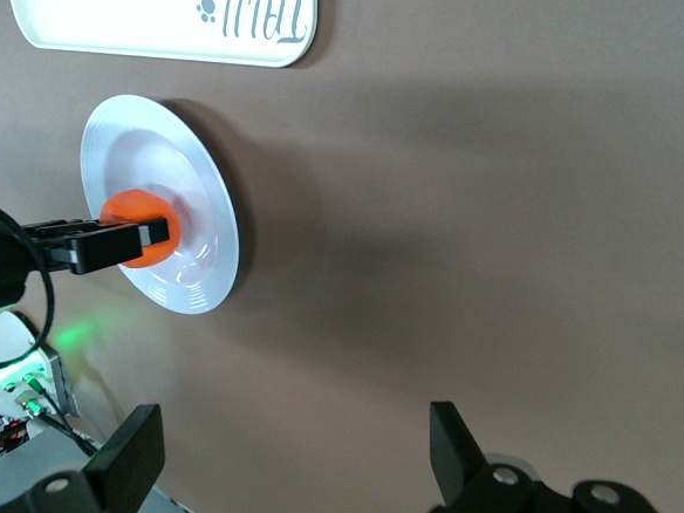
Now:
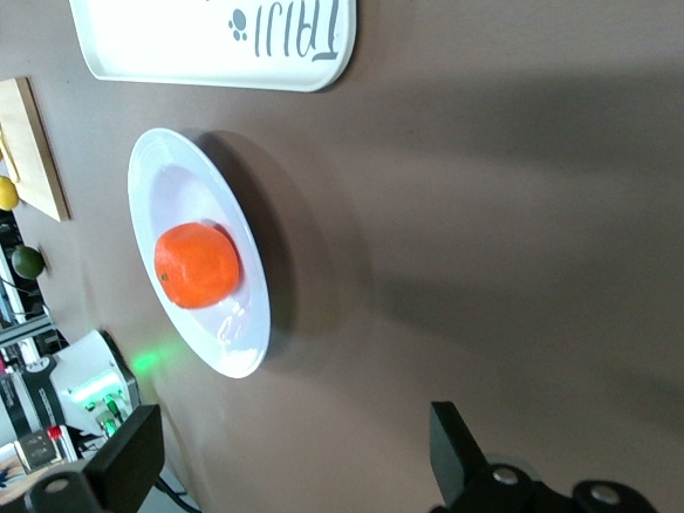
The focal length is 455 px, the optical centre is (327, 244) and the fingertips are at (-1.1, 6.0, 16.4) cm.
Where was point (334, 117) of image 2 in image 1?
[295, 88]
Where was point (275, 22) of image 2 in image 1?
[244, 10]
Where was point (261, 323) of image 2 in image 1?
[227, 263]
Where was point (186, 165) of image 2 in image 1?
[155, 128]
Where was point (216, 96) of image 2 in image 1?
[178, 68]
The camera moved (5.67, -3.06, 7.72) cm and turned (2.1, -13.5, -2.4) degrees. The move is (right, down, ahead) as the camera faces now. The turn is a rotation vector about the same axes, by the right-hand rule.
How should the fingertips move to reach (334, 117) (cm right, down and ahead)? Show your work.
Match in image 1: (295, 88)
Lens distortion: small
With the camera's turn undone = (295, 88) rotated by (-2.1, 13.5, 2.4) degrees = (409, 106)
Parallax in x = 409 - 334 = 75 px
Pixels from centre = 409 - 327 = 82 px
Depth = (focal length * move right - pixels from centre * move ahead) / parallax = (455 * 5.67 - 82 * 7.72) / 75 = (2579.85 - 633.04) / 75 = 1946.81 / 75 = 26.0 cm
Right of the camera = (x - centre x) * depth / focal length = (334 - 327) * 26.0 / 455 = 0.4 cm
Down from the camera = (y - centre y) * depth / focal length = (117 - 244) * 26.0 / 455 = -7.3 cm
Offset = (right, down, depth) - fingertips = (0.4, -7.3, 26.0) - (-1.1, 6.0, 16.4) = (1.5, -13.3, 9.6) cm
Would the fingertips close on that exact spot? no
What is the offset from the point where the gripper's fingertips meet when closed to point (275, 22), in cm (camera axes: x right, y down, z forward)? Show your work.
Match in image 1: (244, 10)
Lens distortion: small
With the camera's turn undone = (244, 10) rotated by (-2.1, 13.5, 2.4) degrees = (362, 32)
Parallax in x = 362 - 275 = 87 px
Pixels from centre = 362 - 327 = 35 px
Depth = (focal length * move right - pixels from centre * move ahead) / parallax = (455 * 5.67 - 35 * 7.72) / 87 = (2579.85 - 270.2) / 87 = 2309.65 / 87 = 26.5 cm
Right of the camera = (x - centre x) * depth / focal length = (275 - 327) * 26.5 / 455 = -3.0 cm
Down from the camera = (y - centre y) * depth / focal length = (22 - 244) * 26.5 / 455 = -12.9 cm
Offset = (right, down, depth) - fingertips = (-3.0, -12.9, 26.5) - (-1.1, 6.0, 16.4) = (-1.9, -18.9, 10.1) cm
Would the fingertips close on that exact spot? no
